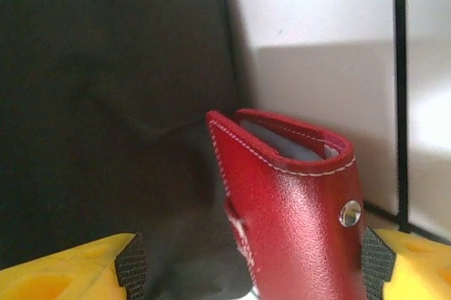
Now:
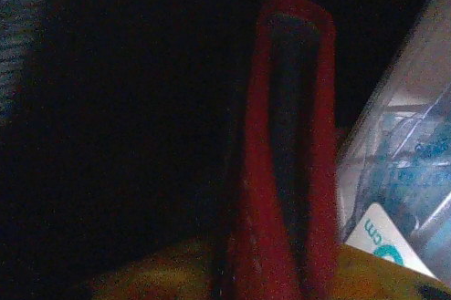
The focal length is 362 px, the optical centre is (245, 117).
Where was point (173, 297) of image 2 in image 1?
on the gripper
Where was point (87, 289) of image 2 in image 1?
on the gripper
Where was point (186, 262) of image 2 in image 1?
on the gripper
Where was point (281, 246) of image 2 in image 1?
on the gripper
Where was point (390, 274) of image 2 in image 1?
on the gripper
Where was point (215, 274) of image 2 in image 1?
on the gripper
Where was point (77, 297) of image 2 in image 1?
on the gripper
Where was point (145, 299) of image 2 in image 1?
on the gripper
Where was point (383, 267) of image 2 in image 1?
on the gripper
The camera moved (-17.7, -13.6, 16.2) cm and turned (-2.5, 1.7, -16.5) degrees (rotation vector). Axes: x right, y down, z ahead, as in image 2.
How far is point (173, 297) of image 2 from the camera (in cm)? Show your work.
In image 1: it moves with the camera, so can't triangulate
Estimated depth ~ 6.9 cm
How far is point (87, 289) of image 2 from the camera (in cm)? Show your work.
In image 1: it moves with the camera, so can't triangulate
Estimated depth ~ 6.4 cm
